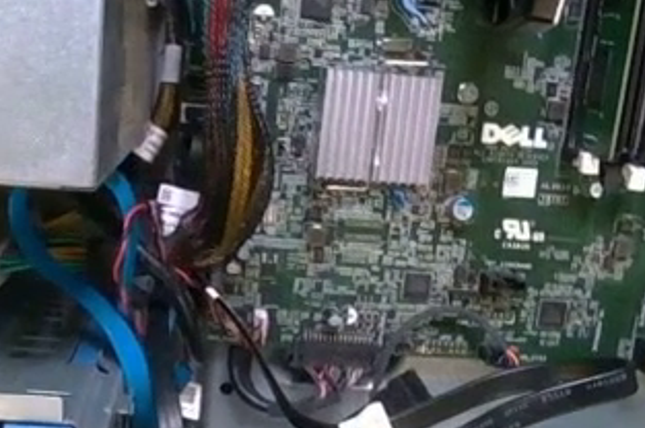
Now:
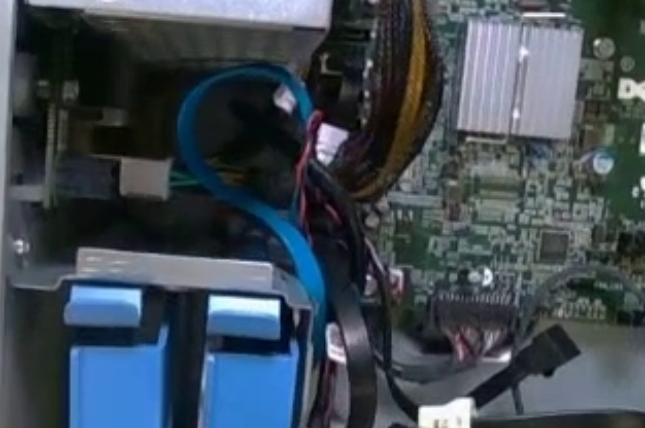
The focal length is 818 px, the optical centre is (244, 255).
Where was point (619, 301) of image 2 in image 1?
[480, 338]
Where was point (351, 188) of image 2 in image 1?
[192, 260]
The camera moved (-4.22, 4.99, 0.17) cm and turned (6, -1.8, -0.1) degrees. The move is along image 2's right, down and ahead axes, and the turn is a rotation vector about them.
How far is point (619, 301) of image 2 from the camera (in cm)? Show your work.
Match in image 1: (480, 338)
Lens distortion: small
Without the rotation = (480, 338) rotated by (-6, 1.8, 0.1) degrees = (512, 428)
Shift in y = 428 - 301 = 127 px
Pixels from centre = 428 - 255 = 173 px
Depth = (focal length * move down - pixels from centre * move ahead) / shift = (818 * 4.99 - 173 * 0.17) / 127 = (4081.82 - 29.41) / 127 = 4052.41 / 127 = 31.9 cm
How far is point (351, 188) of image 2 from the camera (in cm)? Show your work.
Match in image 1: (192, 260)
Lens distortion: small
Without the rotation = (192, 260) rotated by (-6, 1.8, 0.1) degrees = (217, 346)
Shift in y = 346 - 188 = 158 px
Pixels from centre = 346 - 255 = 91 px
Depth = (focal length * move down - pixels from centre * move ahead) / shift = (818 * 4.99 - 91 * 0.17) / 158 = (4081.82 - 15.47) / 158 = 4066.35 / 158 = 25.7 cm
